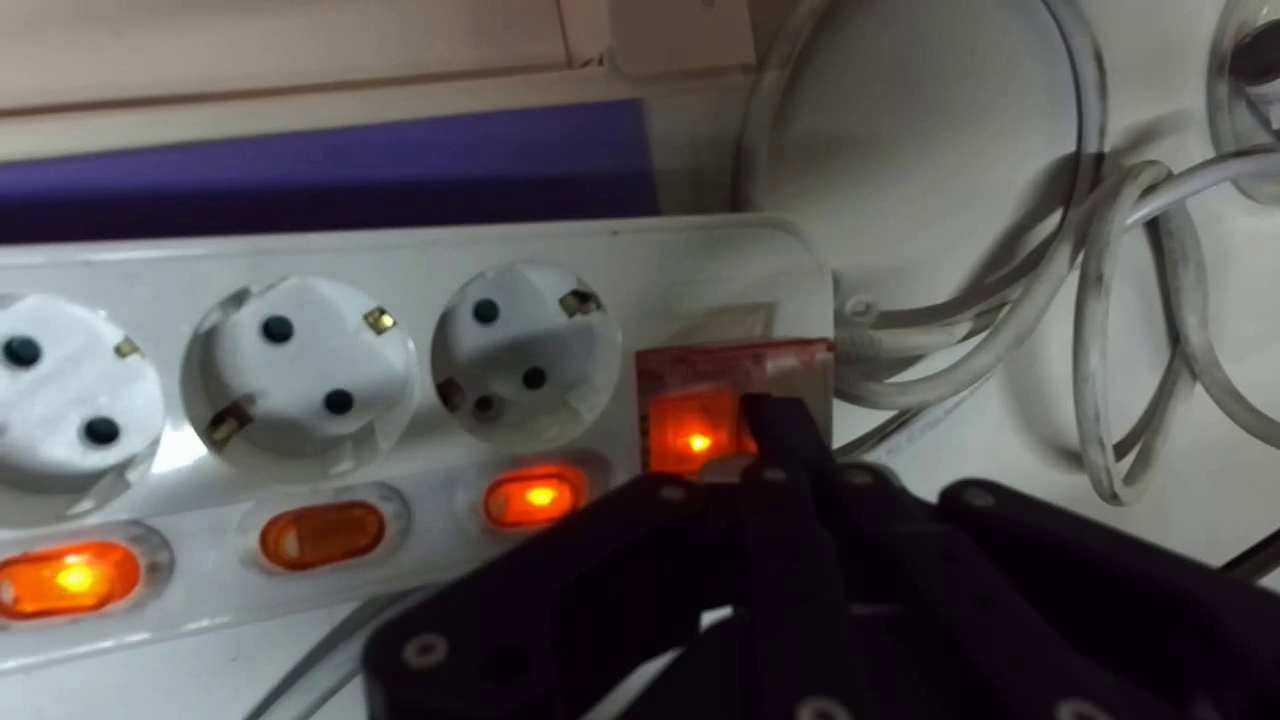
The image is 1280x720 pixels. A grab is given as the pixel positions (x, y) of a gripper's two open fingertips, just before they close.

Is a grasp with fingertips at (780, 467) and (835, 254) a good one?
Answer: Yes

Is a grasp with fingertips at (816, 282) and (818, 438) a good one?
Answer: Yes

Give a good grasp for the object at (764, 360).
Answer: [[791, 436], [810, 288]]

